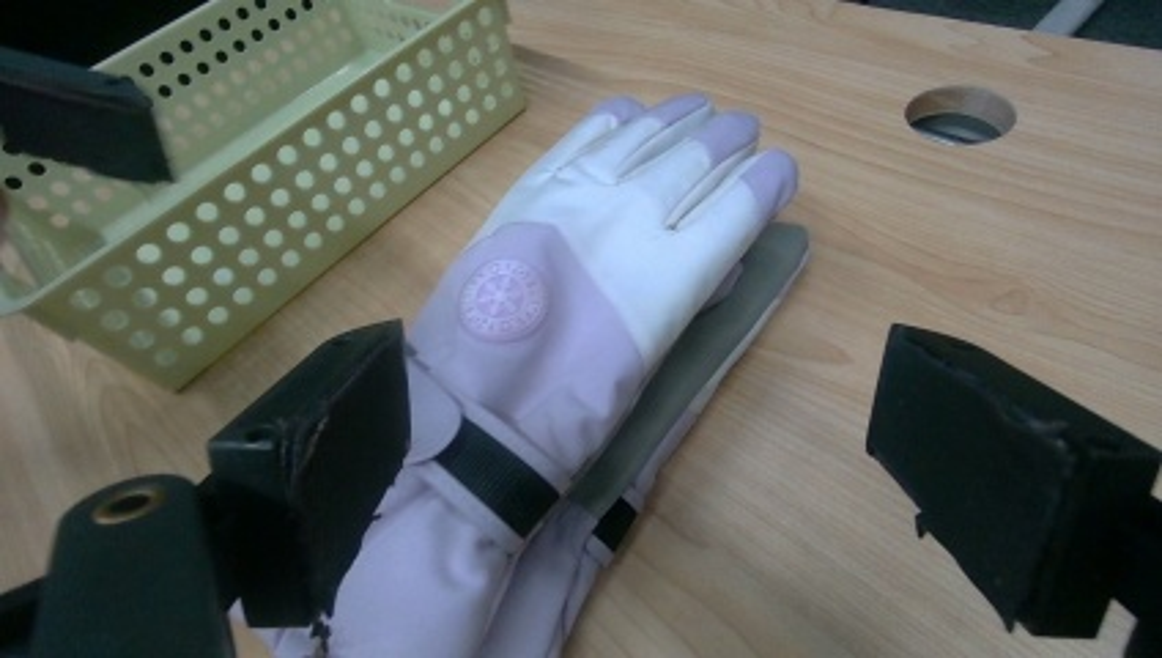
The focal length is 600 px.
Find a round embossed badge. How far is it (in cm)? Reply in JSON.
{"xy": [502, 294], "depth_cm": 19.2}
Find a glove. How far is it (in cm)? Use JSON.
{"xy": [612, 239], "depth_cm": 20.4}
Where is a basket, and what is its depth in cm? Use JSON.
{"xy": [327, 100], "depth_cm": 28.5}
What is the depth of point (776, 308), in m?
0.26
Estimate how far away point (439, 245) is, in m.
0.33
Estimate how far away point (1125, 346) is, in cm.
21.8
